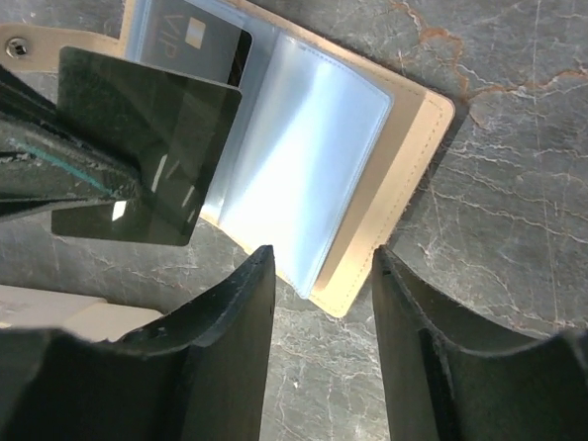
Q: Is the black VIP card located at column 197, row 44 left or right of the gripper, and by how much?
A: 55 millimetres left.
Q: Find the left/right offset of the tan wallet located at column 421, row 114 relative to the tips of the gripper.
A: 35 millimetres right.
